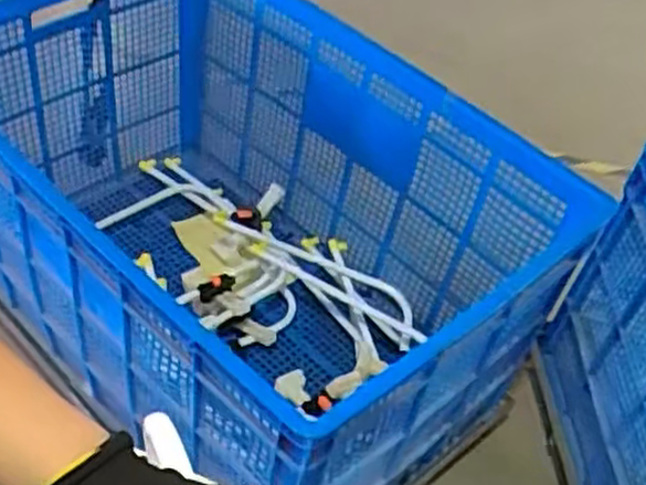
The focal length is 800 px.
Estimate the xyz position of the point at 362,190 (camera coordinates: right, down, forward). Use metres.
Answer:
(0.078, -0.104, 1.697)

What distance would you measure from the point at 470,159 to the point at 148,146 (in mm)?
847

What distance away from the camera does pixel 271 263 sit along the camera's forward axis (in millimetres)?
1745

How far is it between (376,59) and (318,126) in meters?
0.25

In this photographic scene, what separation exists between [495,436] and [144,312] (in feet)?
3.01

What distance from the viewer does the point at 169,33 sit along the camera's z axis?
5.710 feet

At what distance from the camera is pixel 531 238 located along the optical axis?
1.42 meters

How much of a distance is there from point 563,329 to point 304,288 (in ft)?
1.80

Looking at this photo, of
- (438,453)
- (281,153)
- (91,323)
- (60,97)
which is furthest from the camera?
(281,153)

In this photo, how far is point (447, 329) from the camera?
1.03 metres

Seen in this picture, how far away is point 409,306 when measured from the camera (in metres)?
1.68

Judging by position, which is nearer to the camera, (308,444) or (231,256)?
(308,444)

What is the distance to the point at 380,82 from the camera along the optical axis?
1.54 metres

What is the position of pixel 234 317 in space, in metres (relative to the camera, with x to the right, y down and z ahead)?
(-0.186, 0.157, 1.644)

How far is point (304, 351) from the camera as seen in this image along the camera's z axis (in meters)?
1.69

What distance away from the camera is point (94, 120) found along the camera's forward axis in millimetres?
1817

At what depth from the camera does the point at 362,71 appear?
5.077 ft

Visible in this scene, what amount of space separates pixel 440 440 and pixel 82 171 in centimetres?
105.9

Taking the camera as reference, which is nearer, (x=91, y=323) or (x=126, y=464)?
(x=126, y=464)

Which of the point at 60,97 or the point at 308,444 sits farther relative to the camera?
the point at 60,97

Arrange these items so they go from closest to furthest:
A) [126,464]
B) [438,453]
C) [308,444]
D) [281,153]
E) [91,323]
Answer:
1. [126,464]
2. [308,444]
3. [91,323]
4. [438,453]
5. [281,153]

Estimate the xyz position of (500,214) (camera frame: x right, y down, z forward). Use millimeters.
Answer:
(307, -44, 1445)

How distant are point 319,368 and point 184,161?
773mm
